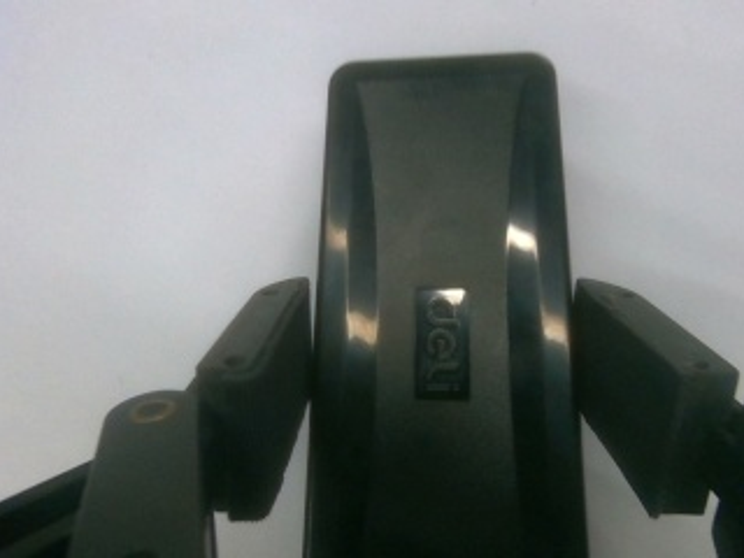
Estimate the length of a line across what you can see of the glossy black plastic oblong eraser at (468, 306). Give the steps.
Actual span: about 4.3 cm
Opposite edges: (317, 306), (568, 306)
Apparent span = 568 - 317 = 251 px
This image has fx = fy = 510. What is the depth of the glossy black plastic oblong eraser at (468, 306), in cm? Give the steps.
Distance = focal length * actual span / apparent span = 510 * 4.3 / 251 = 8.7 cm
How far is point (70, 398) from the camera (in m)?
0.13
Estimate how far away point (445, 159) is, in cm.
9.1
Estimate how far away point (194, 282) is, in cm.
13.8
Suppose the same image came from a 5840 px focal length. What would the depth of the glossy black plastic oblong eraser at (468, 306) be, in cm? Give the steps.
Distance = focal length * actual span / apparent span = 5840 * 4.3 / 251 = 100.0 cm
